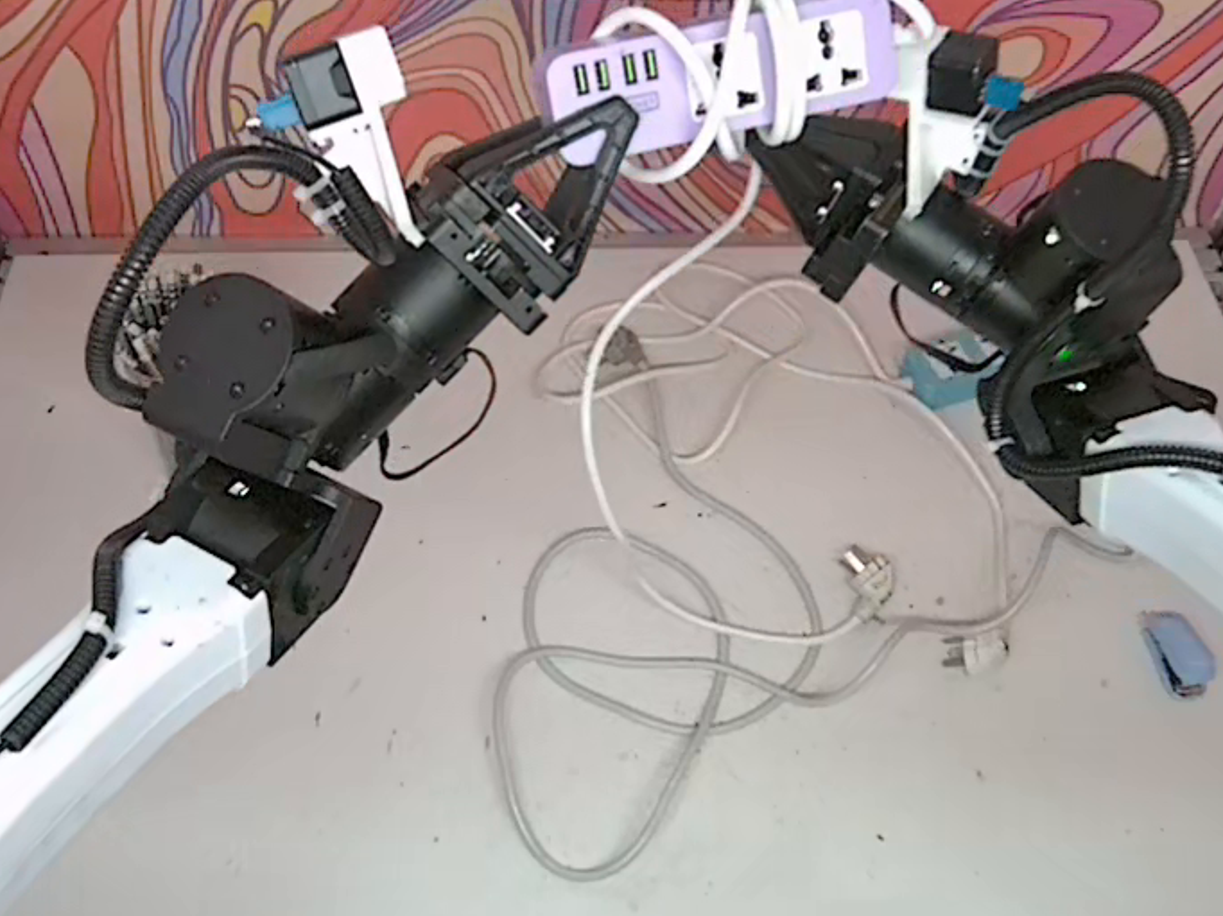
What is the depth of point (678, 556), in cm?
101.1
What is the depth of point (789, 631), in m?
0.976
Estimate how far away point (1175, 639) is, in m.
0.943
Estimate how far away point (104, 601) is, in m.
0.508
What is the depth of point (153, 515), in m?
0.559
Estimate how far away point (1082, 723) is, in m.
0.925
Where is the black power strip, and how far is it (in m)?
(703, 561), 1.012 m
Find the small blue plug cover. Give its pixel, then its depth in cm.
(1177, 653), 93.4 cm
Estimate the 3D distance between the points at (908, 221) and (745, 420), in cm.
40.5
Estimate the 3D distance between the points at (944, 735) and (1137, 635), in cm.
16.8
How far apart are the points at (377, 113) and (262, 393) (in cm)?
13.2
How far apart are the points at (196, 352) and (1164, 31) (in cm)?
92.3
